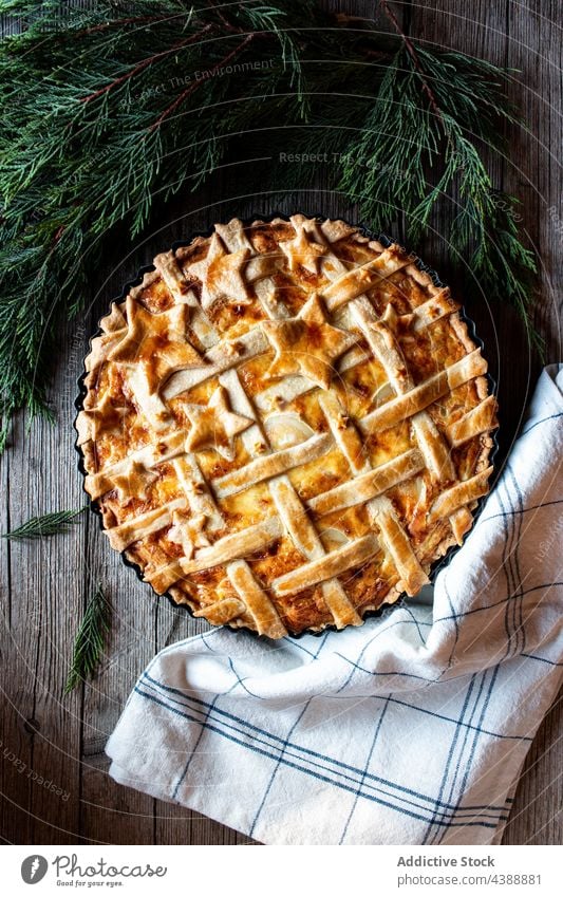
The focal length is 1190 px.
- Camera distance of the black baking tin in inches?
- 31.5 in
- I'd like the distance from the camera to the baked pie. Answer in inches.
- 30.5 in
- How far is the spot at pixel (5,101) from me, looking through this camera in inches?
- 31.6 in
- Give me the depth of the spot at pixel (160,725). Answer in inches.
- 32.8 in
